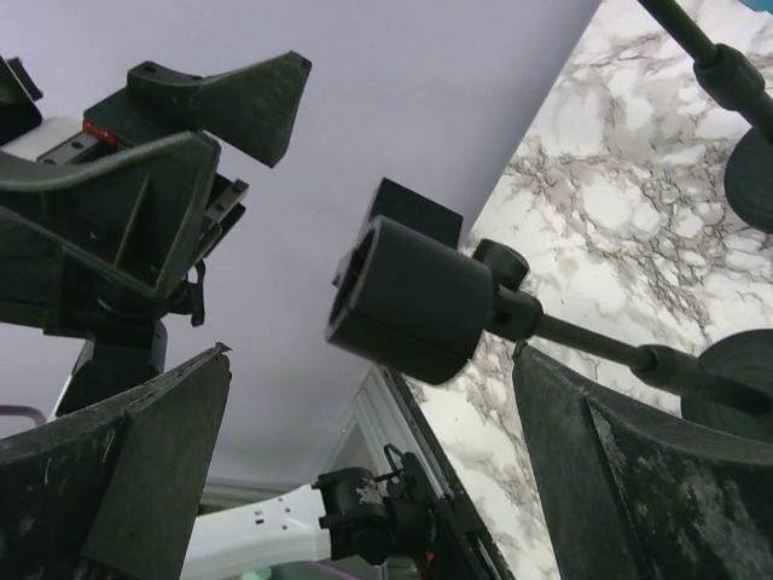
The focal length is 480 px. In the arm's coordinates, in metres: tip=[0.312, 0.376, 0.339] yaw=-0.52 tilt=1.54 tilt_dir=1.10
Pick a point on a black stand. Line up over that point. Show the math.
Black stand: pixel (726, 73)
Going straight down, the gripper lands at: (370, 355)
Offset right in the picture ≈ 0.107 m
Offset up in the picture ≈ 0.189 m
Picture right, in the arm's axes = (cos(yaw), sin(yaw)) = (cos(-0.52), sin(-0.52)) = (0.868, -0.497)
Picture up, in the arm's axes = (-sin(yaw), cos(yaw)) = (0.497, 0.868)
Move = offset right * picture right + offset up * picture up = 0.107 * (0.868, -0.497) + 0.189 * (0.497, 0.868) = (0.187, 0.111) m
New position = tip + move = (0.312, 0.376) + (0.187, 0.111) = (0.499, 0.487) m
Length of the move = sqrt(0.187^2 + 0.111^2) = 0.217 m
Lined up before moving (within 0.02 m)? 0.217 >= 0.02, so no
